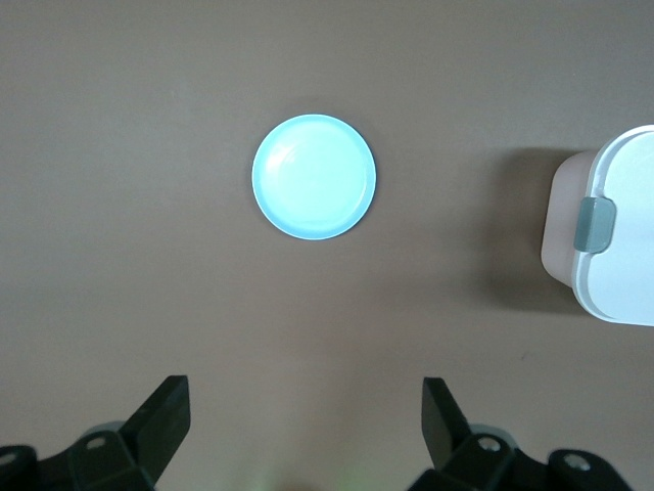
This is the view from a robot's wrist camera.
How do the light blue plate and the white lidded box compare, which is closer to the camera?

white lidded box

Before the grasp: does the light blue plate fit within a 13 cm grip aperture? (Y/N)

N

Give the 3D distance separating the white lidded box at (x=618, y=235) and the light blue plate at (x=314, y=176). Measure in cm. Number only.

40.4

